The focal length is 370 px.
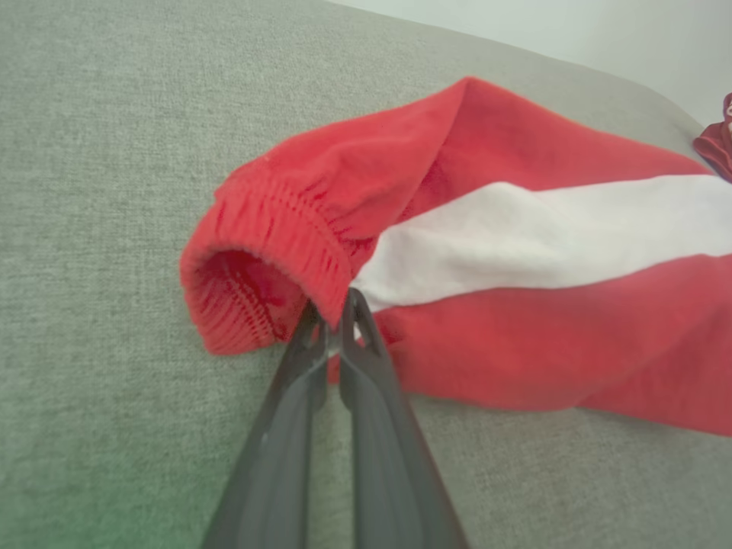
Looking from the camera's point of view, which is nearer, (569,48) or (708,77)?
(569,48)

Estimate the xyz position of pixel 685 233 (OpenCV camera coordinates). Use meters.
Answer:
(0.116, -0.015, 0.143)

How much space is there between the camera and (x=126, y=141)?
0.427ft

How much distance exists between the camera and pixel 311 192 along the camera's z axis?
3.37 inches

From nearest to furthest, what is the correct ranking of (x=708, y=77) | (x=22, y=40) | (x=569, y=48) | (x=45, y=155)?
1. (x=45, y=155)
2. (x=22, y=40)
3. (x=569, y=48)
4. (x=708, y=77)

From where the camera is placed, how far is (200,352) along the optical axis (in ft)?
0.336

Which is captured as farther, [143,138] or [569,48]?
[569,48]

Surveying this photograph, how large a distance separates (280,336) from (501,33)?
0.645 meters

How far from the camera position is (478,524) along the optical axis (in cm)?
11.3

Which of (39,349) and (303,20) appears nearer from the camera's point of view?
(39,349)

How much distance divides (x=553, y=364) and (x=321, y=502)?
7.6 cm

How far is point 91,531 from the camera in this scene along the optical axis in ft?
0.245

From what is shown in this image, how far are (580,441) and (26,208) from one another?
0.208m

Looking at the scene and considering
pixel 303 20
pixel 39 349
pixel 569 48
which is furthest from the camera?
pixel 569 48

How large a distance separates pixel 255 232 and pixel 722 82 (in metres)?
1.101

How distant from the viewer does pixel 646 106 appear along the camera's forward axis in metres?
0.419

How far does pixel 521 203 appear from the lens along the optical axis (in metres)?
0.113

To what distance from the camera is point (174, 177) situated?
0.424ft

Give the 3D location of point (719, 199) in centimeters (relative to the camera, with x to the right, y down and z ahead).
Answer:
(14.3, -3.0, 15.8)

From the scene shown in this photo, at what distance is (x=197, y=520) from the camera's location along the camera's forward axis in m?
0.084

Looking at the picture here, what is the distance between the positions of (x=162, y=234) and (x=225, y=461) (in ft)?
0.241

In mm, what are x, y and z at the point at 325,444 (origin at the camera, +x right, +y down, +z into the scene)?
(-12, 49, 104)

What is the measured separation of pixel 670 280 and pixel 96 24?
262 millimetres
